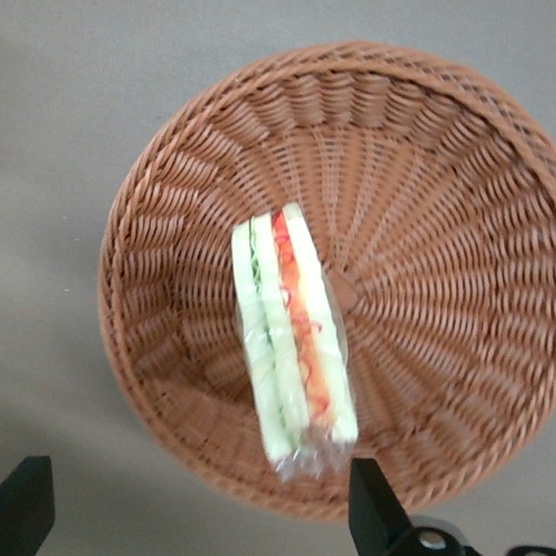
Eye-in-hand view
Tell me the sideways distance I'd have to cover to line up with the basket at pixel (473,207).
Right by 0.163 meters.
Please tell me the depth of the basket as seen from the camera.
0.325 meters.
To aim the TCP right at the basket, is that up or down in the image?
Up.
